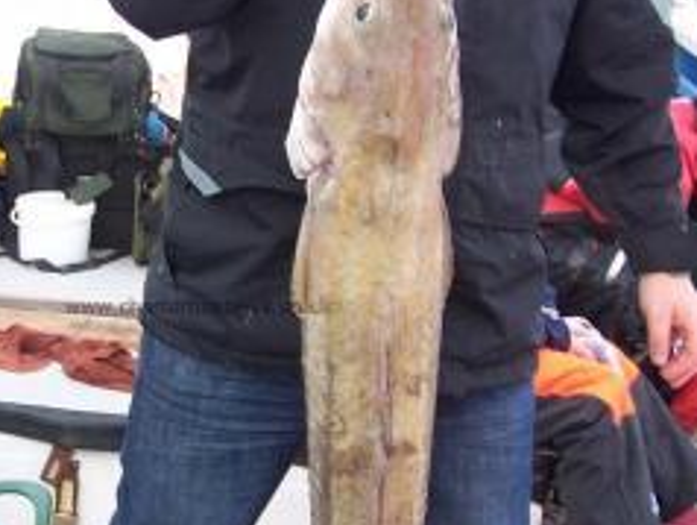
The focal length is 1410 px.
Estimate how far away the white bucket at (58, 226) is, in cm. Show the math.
Endpoints: (11, 213), (94, 213)
Real span ≈ 28.4 cm
Span in the image = 94 − 11 = 83 px
Depth = focal length × real span / span in the image = 1410 × 28.4 / 83 = 482.5 cm
